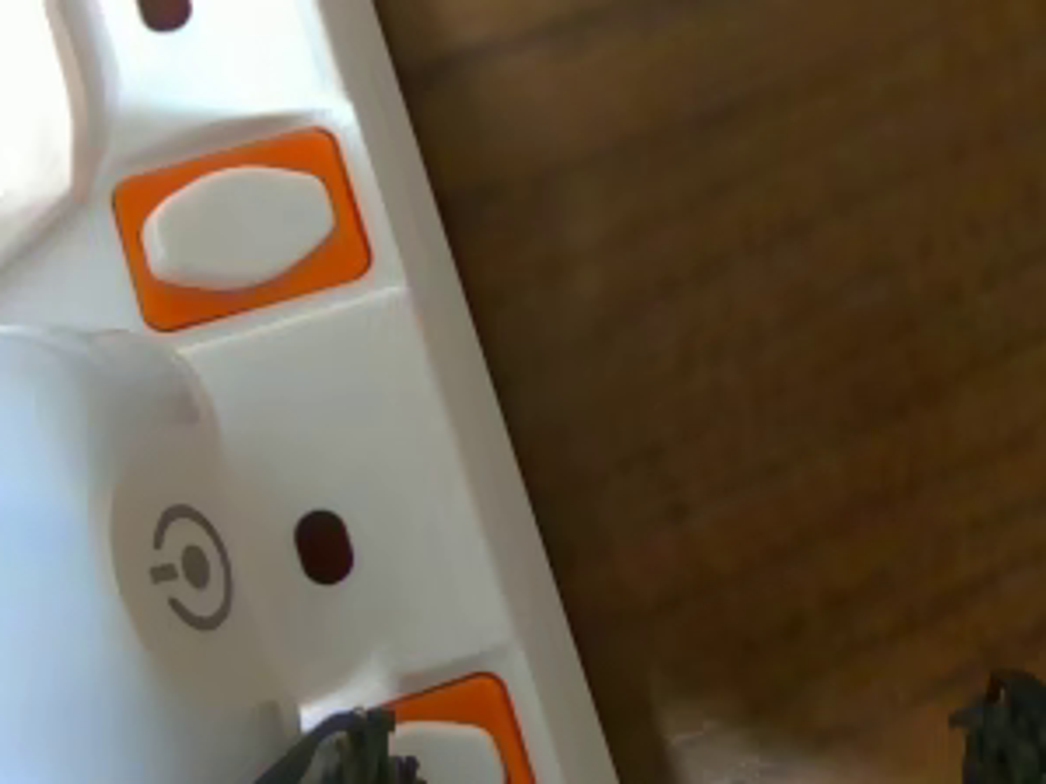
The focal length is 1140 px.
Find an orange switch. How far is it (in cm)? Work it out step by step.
Pixel: (232, 204)
Edges: (126, 260), (352, 199)
Size in the image = sqrt((352 - 126)^2 + (260 - 199)^2) = 234 px
Actual size: about 2.2 cm
Distance from the camera = focal length * actual size / size in the image = 1140 * 2.2 / 234 = 10.7 cm
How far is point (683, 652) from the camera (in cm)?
12.2
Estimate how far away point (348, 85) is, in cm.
11.2
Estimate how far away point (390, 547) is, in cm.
10.5
